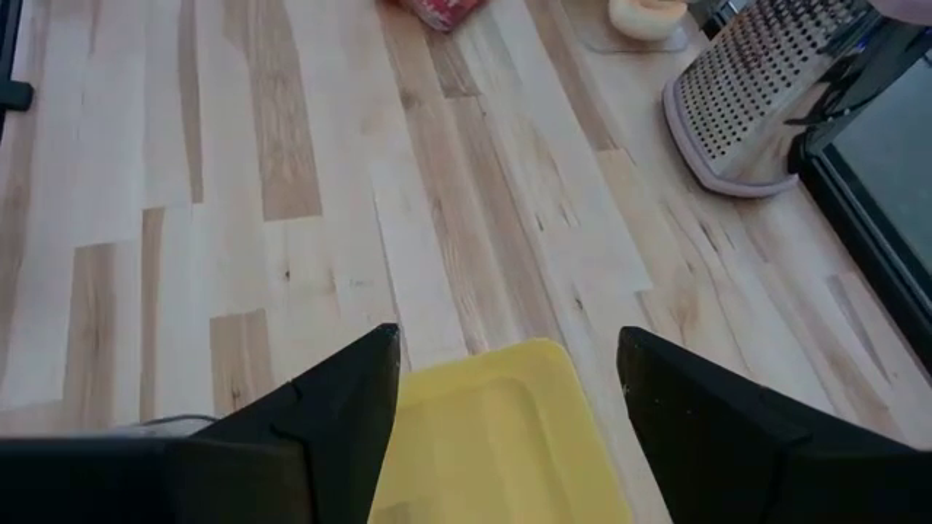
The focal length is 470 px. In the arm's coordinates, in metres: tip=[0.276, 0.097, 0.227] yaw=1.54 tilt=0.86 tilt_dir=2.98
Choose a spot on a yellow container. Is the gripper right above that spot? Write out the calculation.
Yellow container: pixel (497, 459)
Going straight down, the gripper lands at: (429, 458)
Gap right in the picture ≈ 0.047 m
Gap up in the picture ≈ 0.000 m
Picture right, in the arm's axes = (cos(yaw), sin(yaw)) = (cos(1.54), sin(1.54)) = (0.031, 1.000)
Picture up, in the arm's axes = (-sin(yaw), cos(yaw)) = (-1.000, 0.031)
Move = gap right * picture right + gap up * picture up = 0.047 * (0.031, 1.000) + 0.000 * (-1.000, 0.031) = (0.001, 0.047) m
Target = tip + move = (0.276, 0.097) + (0.001, 0.047) = (0.277, 0.144) m
Length of the move = sqrt(0.001^2 + 0.047^2) = 0.047 m
Lined up (within 0.02 m)? 0.047 >= 0.02, so no
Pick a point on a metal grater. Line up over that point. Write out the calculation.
Metal grater: pixel (733, 99)
Going straight down, the gripper lands at: (429, 458)
Gap right in the picture ≈ 0.254 m
Gap up in the picture ≈ 0.293 m
Picture right, in the arm's axes = (cos(yaw), sin(yaw)) = (cos(1.54), sin(1.54)) = (0.031, 1.000)
Picture up, in the arm's axes = (-sin(yaw), cos(yaw)) = (-1.000, 0.031)
Move = gap right * picture right + gap up * picture up = 0.254 * (0.031, 1.000) + 0.293 * (-1.000, 0.031) = (-0.285, 0.263) m
Target = tip + move = (0.276, 0.097) + (-0.285, 0.263) = (-0.009, 0.360) m
Length of the move = sqrt((-0.285)^2 + 0.263^2) = 0.388 m
Already lined up (within 0.02 m)? 0.388 >= 0.02, so no
